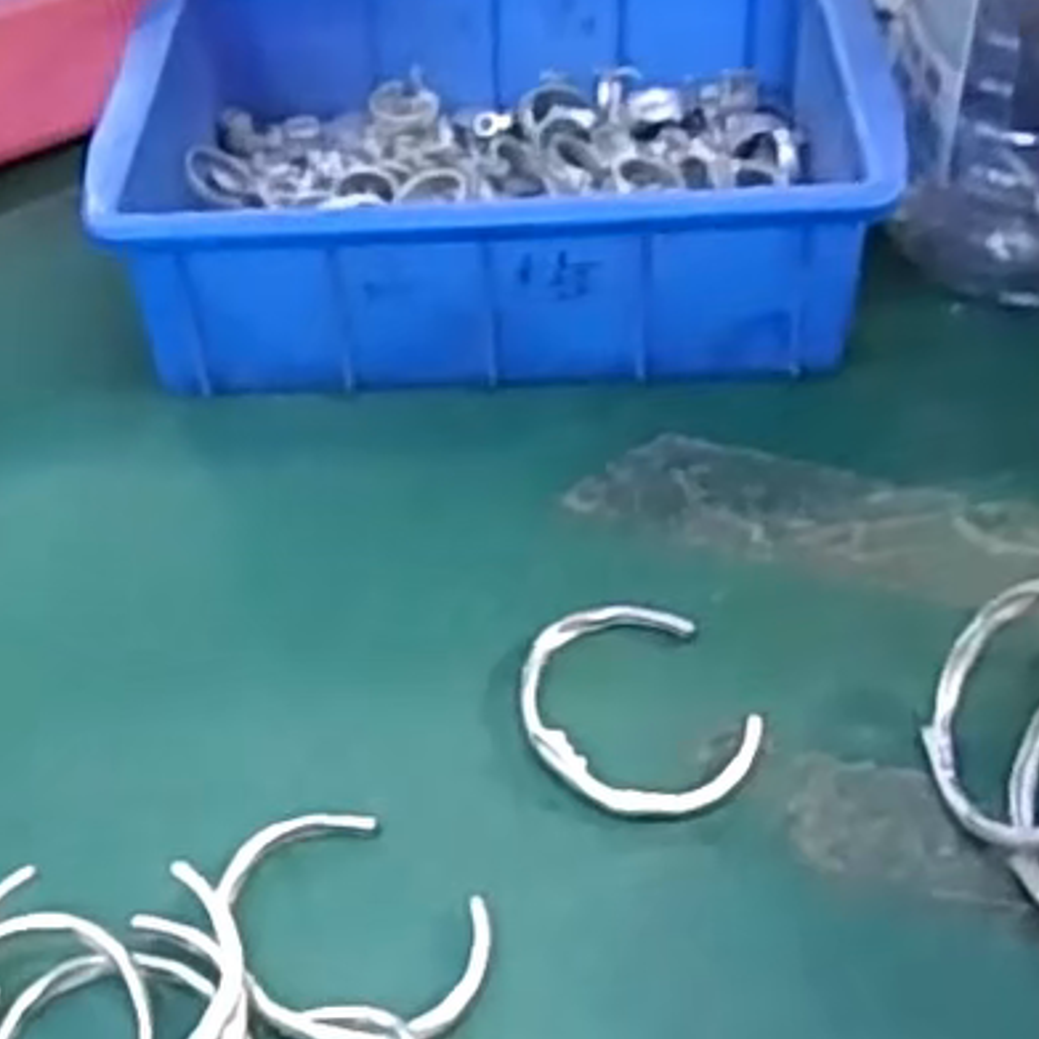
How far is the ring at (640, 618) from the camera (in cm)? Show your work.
Edge pixels: (518, 717), (763, 717)
Real size ≈ 6.3 cm
Size in the image = 763 - 518 = 245 px
Focal length ≈ 1580 px
Depth = focal length × real size / size in the image = 1580 × 6.3 / 245 = 40.6 cm
